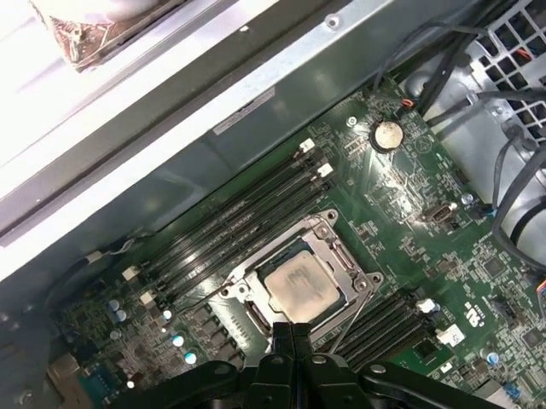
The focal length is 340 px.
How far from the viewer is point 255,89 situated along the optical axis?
0.095 metres

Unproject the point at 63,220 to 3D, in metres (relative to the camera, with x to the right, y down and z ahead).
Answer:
(-0.058, 0.003, 0.094)

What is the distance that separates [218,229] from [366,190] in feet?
0.358

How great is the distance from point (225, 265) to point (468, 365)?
19.0 cm

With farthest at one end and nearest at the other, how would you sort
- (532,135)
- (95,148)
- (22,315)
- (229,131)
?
(532,135) → (22,315) → (229,131) → (95,148)

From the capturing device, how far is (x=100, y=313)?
0.792ft

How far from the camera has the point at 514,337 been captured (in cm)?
24.2

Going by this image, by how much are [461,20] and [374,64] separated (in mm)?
91

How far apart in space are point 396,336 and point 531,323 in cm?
10.0

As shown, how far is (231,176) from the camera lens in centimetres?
24.2

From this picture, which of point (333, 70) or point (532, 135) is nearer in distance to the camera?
point (333, 70)

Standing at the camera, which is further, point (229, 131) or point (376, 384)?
point (229, 131)

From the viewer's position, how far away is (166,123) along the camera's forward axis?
95 millimetres

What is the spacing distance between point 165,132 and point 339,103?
7.03 inches

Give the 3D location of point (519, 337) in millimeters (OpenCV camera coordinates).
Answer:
(180, 94, 242)

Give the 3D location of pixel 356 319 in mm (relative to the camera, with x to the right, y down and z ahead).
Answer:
(61, 79, 240)

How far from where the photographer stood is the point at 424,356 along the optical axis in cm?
21.8

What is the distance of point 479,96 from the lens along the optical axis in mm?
257

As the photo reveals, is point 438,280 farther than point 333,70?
Yes

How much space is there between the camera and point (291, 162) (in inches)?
9.45

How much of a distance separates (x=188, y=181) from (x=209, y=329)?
11.2 centimetres

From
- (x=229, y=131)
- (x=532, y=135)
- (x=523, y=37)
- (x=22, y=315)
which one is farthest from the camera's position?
(x=532, y=135)

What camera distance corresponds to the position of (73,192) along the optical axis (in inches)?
3.70
